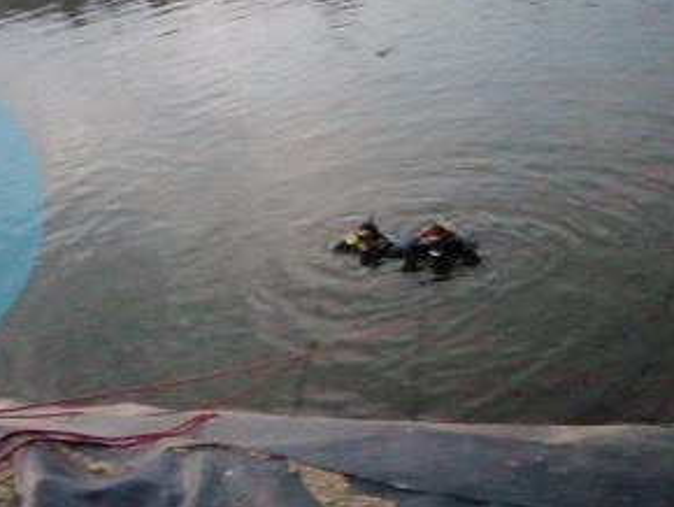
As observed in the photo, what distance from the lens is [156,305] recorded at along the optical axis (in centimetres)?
677

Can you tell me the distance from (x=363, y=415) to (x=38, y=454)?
2.19 metres

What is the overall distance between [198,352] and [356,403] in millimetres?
1236

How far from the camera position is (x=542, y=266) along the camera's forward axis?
256 inches

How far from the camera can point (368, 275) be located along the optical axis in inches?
260

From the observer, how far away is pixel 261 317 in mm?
6421

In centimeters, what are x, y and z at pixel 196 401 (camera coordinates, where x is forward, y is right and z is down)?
(581, -89, 93)

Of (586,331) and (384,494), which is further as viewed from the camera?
(586,331)

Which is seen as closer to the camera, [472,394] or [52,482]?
[52,482]

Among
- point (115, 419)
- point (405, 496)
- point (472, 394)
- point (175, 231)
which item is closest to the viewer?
point (405, 496)

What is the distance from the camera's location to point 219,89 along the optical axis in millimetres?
10471

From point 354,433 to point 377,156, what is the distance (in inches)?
182

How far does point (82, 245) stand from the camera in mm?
7693

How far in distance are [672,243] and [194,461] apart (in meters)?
4.05

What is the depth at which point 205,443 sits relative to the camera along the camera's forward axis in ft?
12.9

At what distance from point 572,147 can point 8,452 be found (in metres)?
5.44

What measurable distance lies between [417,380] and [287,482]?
7.13ft

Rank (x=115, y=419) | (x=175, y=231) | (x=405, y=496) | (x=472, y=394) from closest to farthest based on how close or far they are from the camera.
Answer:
(x=405, y=496) → (x=115, y=419) → (x=472, y=394) → (x=175, y=231)

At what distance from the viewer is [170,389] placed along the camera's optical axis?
5.97m

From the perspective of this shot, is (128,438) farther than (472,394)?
No

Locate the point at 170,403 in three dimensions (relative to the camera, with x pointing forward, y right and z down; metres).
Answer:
(5.82, -1.05, 0.95)

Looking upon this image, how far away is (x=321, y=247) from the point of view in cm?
704

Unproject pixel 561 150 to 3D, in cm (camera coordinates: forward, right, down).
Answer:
(785, 179, -85)
